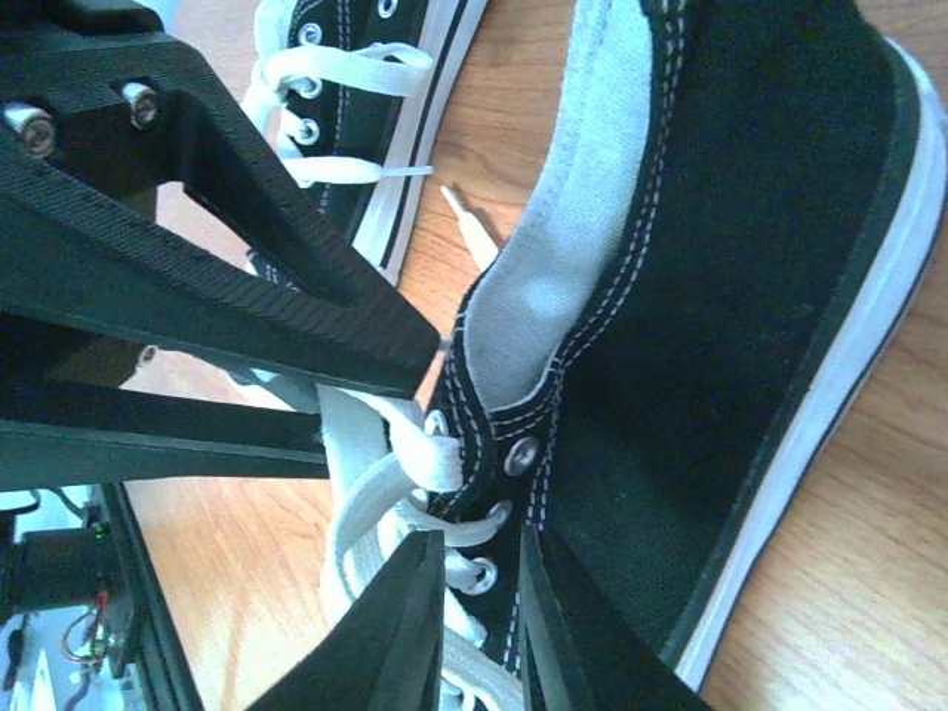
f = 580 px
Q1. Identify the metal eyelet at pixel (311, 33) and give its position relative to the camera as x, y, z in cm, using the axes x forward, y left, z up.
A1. 21.9, 6.2, 12.2

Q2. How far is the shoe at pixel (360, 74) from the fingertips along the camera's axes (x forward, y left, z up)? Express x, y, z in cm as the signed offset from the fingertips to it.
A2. 9.3, 3.8, 12.5

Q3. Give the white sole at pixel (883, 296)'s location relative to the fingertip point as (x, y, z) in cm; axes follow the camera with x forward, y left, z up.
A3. 0.4, -7.0, 4.4

